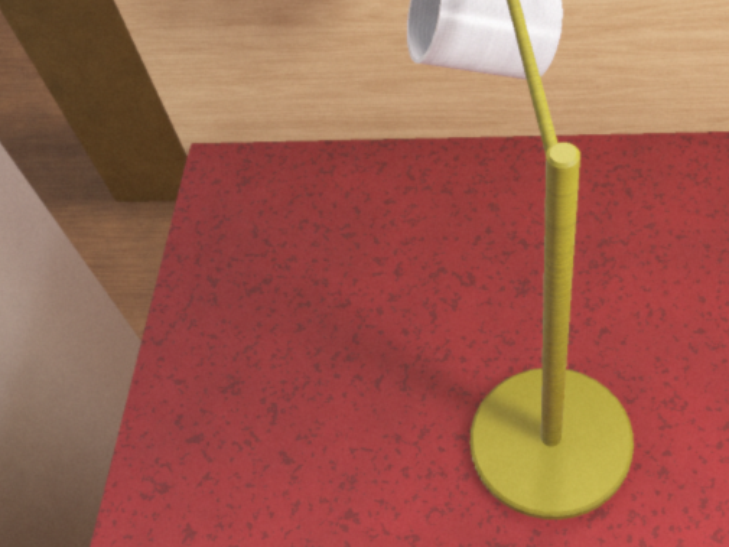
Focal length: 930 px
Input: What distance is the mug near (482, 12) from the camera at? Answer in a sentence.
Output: The mug near (482, 12) appears at a camera distance of 596mm.
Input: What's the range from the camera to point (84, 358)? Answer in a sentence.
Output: From the lens, point (84, 358) is about 1339mm away.
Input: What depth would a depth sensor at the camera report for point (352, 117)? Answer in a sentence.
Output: The distance from the camera to point (352, 117) is 1022mm.
